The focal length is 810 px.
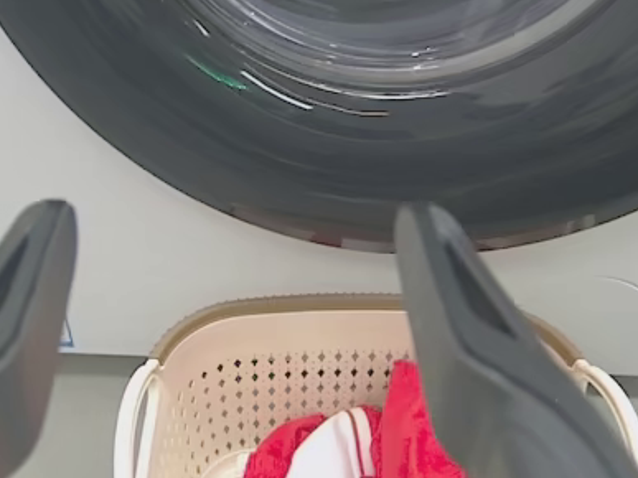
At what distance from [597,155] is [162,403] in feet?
0.990

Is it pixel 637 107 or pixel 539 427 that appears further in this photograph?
pixel 637 107

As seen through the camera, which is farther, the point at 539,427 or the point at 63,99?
the point at 63,99

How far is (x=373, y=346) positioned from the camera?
584mm

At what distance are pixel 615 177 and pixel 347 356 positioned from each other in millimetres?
234

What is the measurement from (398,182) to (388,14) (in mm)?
106

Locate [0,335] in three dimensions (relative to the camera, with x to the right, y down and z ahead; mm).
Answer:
(-31, 10, 79)

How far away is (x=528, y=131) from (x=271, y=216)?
158 mm

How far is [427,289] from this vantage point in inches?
3.52

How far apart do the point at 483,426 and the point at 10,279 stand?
2.03 inches

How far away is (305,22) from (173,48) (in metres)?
0.087

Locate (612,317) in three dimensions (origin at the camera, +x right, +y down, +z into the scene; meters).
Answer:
(0.220, 0.058, 0.631)

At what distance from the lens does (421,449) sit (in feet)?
1.622

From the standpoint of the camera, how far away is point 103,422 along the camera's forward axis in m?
0.651

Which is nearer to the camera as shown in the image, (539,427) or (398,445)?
(539,427)

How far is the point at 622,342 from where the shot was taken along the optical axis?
0.649m

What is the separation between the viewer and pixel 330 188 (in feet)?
1.603

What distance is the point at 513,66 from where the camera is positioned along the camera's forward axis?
45.9cm

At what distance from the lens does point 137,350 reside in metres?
0.663

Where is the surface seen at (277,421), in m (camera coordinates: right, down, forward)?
(-0.031, 0.135, 0.614)

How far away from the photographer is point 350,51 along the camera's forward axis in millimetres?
489
